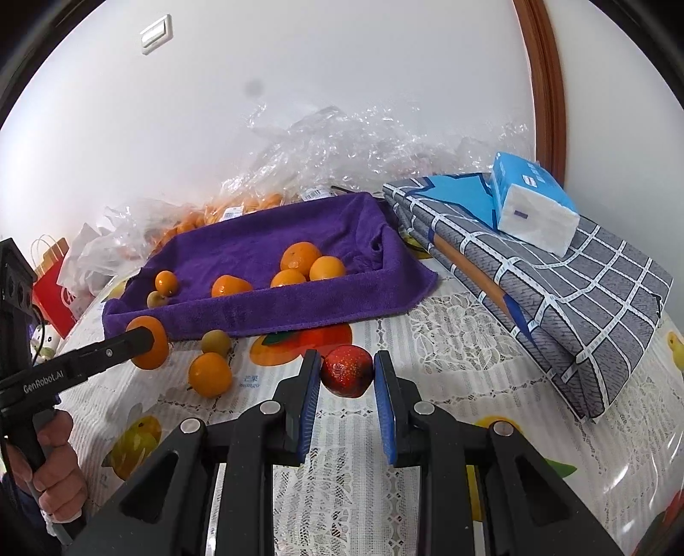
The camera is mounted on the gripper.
<question>How far away from the viewer does the folded grey checked cloth at (556, 278) sit in cm?</question>
<answer>17.3</answer>
<question>Tell me how far into the scene the tray at (299, 304) sits, measured from the camera. Use cm.</question>
<answer>20.1</answer>
<question>Depth of the longan at (216, 342) from the viewer in cm?</question>
<answer>18.7</answer>
<question>Point (354, 103) vs point (425, 273): how much deeper into the scene is the first in cm?</question>
<answer>16.5</answer>
<question>Camera distance of the tissue pack at (535, 205) in cm?</question>
<answer>19.6</answer>
<question>Depth reading at point (413, 459) in cm?</question>
<answer>6.2</answer>
